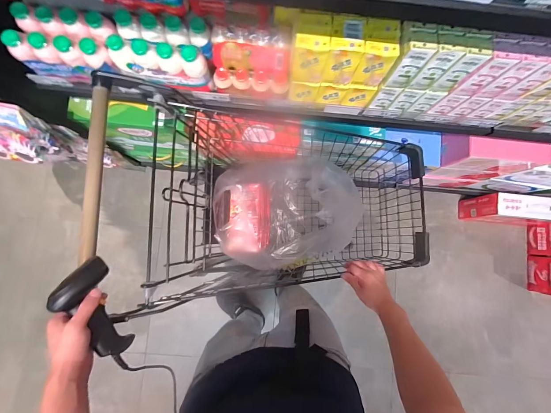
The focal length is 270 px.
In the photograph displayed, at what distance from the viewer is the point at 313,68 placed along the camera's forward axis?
543 millimetres

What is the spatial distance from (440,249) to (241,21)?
1382 millimetres

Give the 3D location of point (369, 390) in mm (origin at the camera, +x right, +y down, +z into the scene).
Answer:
(442, 865, 1233)

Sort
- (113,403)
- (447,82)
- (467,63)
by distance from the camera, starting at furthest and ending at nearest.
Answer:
(113,403)
(447,82)
(467,63)

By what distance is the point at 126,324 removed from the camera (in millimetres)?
1216

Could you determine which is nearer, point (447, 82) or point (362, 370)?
point (447, 82)

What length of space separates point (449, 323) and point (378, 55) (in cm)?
140.5

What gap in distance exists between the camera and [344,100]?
25.30 inches

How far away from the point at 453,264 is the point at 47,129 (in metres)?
1.743

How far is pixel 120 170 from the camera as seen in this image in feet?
4.340

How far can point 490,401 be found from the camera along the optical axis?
132.6 centimetres

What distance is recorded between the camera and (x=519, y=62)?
470 millimetres

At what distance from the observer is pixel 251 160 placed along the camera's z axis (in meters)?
0.948

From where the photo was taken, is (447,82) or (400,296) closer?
(447,82)

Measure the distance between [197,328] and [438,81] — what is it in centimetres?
136.2

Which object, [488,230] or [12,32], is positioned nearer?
[12,32]

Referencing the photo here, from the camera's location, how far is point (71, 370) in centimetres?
37.1

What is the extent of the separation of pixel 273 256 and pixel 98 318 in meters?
0.403

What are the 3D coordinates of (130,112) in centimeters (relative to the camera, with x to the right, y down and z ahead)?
(-45.3, -29.4, 84.1)

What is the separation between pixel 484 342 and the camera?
1.336 metres

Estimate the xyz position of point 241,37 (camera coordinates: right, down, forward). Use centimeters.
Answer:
(-7.3, -36.3, 57.2)

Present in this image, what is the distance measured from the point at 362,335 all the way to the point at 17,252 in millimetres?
1761

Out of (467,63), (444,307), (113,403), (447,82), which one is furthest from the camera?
(444,307)
